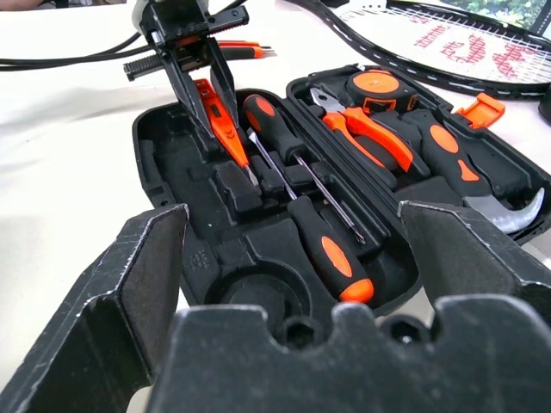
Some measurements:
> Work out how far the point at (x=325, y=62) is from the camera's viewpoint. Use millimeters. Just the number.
442
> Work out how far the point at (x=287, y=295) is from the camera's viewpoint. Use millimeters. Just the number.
193
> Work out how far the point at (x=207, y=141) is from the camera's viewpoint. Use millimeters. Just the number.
280
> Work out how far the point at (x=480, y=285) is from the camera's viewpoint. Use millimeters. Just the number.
66
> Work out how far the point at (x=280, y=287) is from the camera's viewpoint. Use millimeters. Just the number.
196
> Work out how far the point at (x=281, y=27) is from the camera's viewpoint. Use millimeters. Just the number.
527
